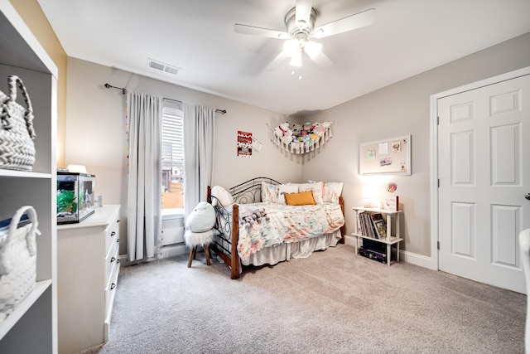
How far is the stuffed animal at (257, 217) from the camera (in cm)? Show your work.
Opposite edges: (242, 221), (268, 213)
Actual size ≈ 31.8 cm
Size in pixels = √((268 − 242)² + (221 − 213)²) = 27 px
Focal length ≈ 200 px
Depth = focal length × actual size ÷ size in pixels = 200 × 31.8 ÷ 27 = 235.6 cm
